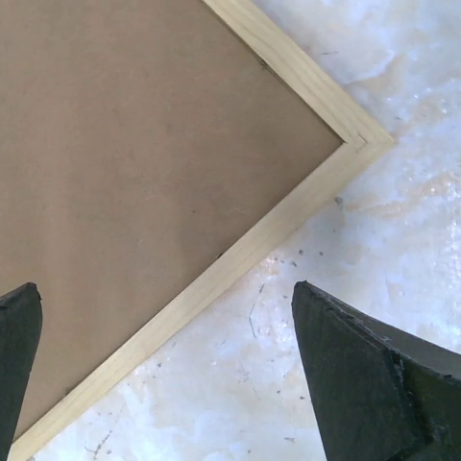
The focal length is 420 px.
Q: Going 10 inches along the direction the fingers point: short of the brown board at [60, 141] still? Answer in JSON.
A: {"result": false}
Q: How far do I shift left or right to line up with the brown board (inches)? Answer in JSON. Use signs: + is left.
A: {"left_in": 2.8}
